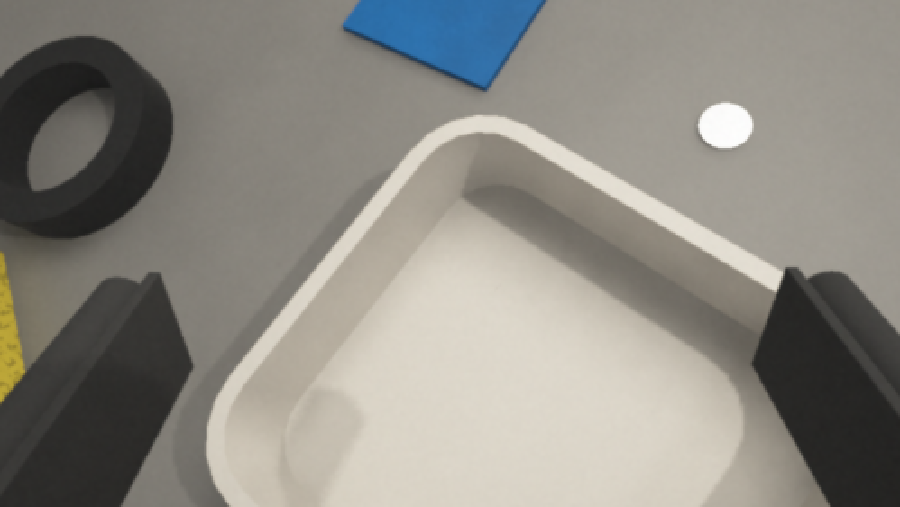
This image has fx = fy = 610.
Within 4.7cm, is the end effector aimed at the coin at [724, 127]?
Nope.
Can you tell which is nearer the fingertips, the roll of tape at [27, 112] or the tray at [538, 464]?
The tray.
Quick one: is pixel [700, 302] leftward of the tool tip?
Nope.
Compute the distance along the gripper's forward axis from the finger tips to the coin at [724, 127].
18.2cm.
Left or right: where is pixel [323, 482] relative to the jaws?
Left.
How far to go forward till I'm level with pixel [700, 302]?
12.2cm.
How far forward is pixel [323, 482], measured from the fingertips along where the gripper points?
8.5cm.
